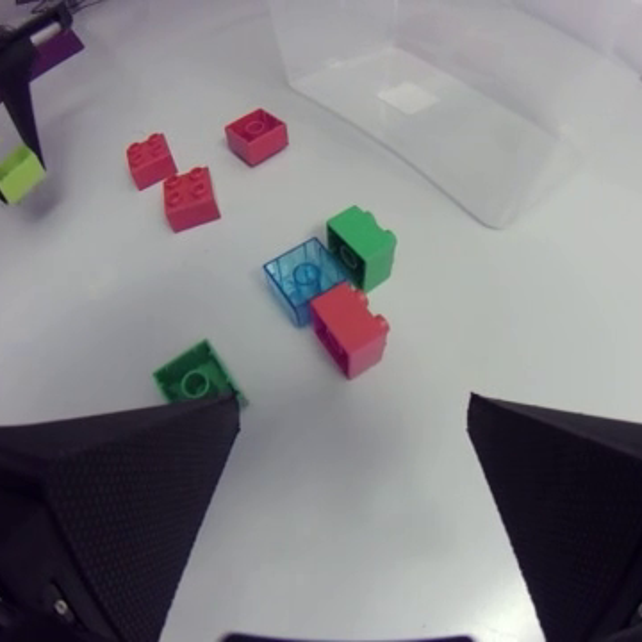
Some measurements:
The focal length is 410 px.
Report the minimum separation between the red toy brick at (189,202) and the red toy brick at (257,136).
0.027m
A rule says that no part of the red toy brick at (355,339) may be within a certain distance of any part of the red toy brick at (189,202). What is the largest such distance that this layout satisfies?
0.098m
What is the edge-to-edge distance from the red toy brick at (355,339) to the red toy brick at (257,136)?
0.125m
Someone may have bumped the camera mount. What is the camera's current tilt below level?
63 degrees
